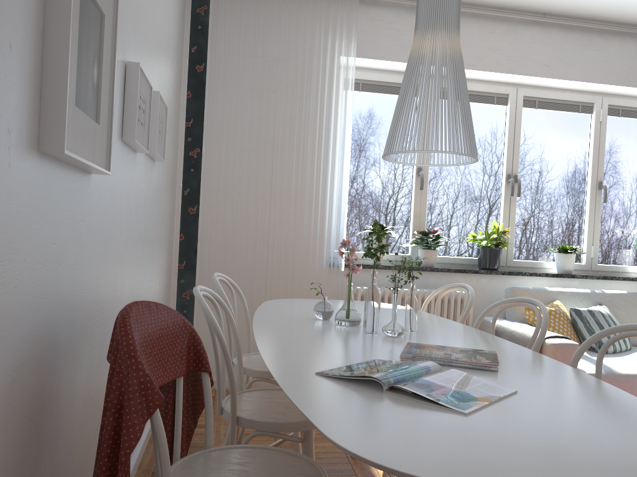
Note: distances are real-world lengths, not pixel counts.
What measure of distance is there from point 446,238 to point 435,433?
11.0 feet

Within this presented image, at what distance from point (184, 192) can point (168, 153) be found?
65 centimetres

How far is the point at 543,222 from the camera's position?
4.57 m

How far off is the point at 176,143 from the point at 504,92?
2633mm

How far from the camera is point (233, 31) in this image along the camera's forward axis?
382 cm

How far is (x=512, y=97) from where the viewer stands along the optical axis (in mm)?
4462

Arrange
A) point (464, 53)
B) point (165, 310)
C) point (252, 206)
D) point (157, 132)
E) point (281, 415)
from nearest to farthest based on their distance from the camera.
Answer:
point (165, 310)
point (281, 415)
point (157, 132)
point (252, 206)
point (464, 53)

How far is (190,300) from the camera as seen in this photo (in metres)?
3.90

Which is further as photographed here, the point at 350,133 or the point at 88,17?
the point at 350,133

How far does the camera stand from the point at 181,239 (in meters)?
3.88

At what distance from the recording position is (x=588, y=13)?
4.15 metres

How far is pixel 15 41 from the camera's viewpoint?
970 mm

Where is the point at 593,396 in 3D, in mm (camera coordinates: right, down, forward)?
(651, 351, 1304)

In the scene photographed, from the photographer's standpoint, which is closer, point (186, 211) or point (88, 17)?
point (88, 17)

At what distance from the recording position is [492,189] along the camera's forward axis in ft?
14.8

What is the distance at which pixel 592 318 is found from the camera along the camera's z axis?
3.65 metres

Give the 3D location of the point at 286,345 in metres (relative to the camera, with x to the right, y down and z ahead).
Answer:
(-0.10, 0.30, 1.71)

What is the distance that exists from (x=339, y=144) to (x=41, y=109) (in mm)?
2960

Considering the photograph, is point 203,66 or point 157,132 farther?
point 203,66

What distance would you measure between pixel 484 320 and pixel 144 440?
244 centimetres

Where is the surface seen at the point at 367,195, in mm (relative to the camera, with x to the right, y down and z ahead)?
(389, -411, 4338)

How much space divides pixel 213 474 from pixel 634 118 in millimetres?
4726

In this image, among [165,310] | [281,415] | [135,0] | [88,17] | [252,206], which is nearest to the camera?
[88,17]
